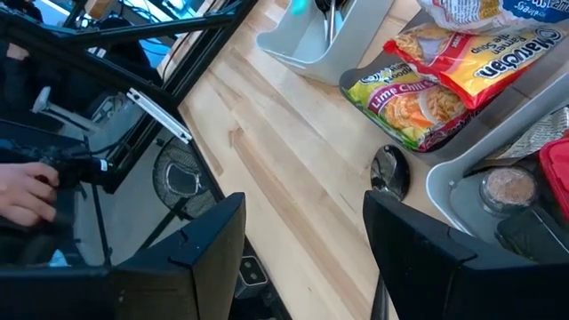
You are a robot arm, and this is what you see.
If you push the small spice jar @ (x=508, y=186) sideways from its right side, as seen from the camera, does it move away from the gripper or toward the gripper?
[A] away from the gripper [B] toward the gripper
B
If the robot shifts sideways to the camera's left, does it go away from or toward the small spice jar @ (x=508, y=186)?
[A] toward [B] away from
B
